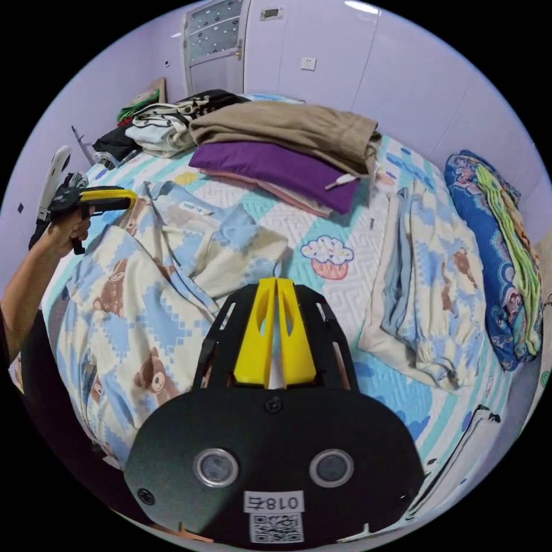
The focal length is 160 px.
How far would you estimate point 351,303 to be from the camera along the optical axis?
0.202 meters

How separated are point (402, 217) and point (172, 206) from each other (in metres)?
0.405

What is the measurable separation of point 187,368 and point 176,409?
4.78 inches

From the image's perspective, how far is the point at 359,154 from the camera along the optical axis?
172 millimetres

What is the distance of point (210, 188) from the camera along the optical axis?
0.265 meters

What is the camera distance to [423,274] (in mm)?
142

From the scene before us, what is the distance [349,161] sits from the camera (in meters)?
0.199

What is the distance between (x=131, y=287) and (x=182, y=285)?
0.243 feet

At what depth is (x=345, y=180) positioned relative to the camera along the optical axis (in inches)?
8.32

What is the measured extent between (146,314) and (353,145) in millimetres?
353

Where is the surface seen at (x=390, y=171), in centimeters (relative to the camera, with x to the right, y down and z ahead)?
(35.8, -34.7, 36.5)

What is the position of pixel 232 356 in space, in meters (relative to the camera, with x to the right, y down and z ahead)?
(-0.020, 0.033, 0.065)

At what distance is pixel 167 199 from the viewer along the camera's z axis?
0.241m

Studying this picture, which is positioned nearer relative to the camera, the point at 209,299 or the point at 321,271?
the point at 209,299

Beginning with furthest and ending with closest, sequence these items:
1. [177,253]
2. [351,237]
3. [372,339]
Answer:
1. [351,237]
2. [177,253]
3. [372,339]

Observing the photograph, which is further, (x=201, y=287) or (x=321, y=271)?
(x=321, y=271)

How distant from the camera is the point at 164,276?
177mm

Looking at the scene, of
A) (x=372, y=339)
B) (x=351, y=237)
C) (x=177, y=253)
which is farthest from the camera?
(x=351, y=237)

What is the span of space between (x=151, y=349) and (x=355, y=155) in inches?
14.57

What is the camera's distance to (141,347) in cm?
13.6

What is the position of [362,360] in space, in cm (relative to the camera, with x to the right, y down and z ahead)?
(11.0, 10.2, 17.8)

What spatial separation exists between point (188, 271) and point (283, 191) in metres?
0.188

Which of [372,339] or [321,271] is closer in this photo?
[372,339]
